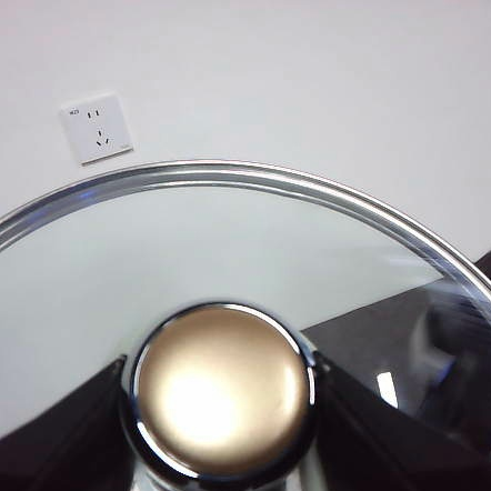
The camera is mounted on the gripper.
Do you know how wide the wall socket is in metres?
0.081 m

